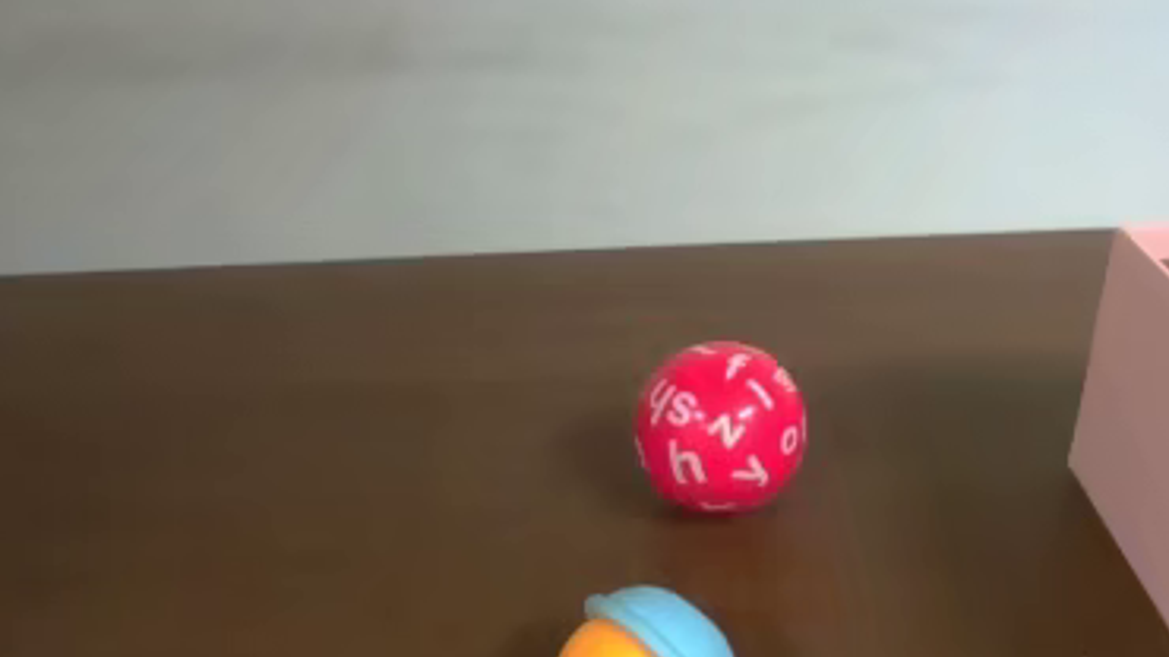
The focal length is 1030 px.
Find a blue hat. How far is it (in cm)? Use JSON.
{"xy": [674, 645], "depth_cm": 28.0}
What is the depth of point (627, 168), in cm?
62.0
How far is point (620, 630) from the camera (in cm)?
28.4
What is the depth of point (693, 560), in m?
0.382
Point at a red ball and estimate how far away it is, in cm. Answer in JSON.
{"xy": [718, 427], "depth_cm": 37.0}
